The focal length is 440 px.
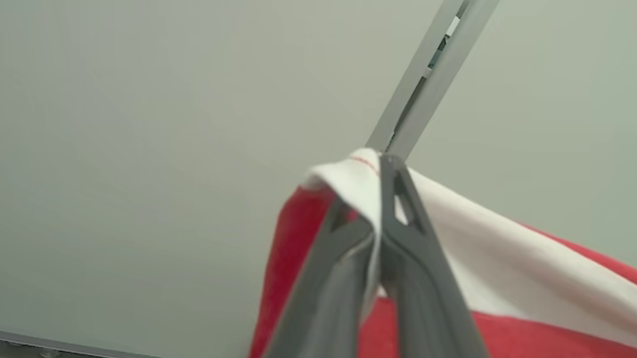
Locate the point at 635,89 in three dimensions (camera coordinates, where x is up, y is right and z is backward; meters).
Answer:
(0.154, 0.551, -0.693)

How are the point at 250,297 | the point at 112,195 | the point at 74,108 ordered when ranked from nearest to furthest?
the point at 74,108 < the point at 112,195 < the point at 250,297

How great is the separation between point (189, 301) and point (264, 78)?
1.439 ft

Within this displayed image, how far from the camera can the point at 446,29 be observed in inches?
24.30

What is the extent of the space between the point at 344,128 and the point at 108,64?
34.7 cm

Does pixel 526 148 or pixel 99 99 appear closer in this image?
pixel 99 99

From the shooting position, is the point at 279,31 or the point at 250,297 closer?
the point at 279,31

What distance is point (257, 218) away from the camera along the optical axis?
761mm

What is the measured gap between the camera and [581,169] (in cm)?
75.6

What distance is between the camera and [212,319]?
846 mm

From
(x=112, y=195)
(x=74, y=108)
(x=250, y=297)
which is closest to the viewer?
(x=74, y=108)

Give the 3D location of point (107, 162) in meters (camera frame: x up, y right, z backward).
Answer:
(0.025, -0.311, -0.671)

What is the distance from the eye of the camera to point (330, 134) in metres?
0.701

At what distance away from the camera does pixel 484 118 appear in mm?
706

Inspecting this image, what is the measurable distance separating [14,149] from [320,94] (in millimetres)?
438

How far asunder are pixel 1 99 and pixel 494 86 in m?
0.712

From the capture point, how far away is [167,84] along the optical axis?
0.626m

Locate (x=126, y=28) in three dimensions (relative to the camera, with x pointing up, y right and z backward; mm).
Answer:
(198, -251, -581)

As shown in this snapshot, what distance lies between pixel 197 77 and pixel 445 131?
1.301ft

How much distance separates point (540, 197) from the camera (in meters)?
0.789

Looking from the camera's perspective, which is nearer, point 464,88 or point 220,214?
point 464,88

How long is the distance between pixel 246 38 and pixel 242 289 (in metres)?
0.460

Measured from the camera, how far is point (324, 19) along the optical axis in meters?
0.605
